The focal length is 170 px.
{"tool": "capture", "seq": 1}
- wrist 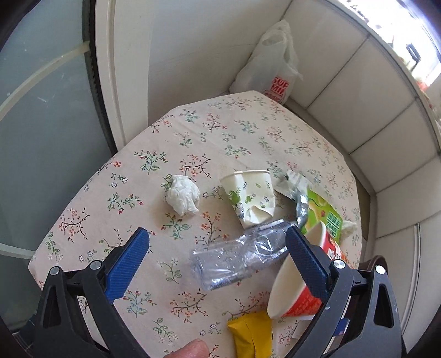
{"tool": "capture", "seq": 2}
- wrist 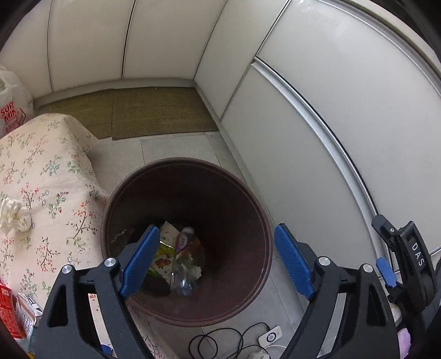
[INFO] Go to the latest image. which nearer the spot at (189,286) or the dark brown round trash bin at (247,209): The dark brown round trash bin at (247,209)
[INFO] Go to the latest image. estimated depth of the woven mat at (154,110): 70.9 centimeters
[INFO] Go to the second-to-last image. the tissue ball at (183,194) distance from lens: 21.8 centimeters
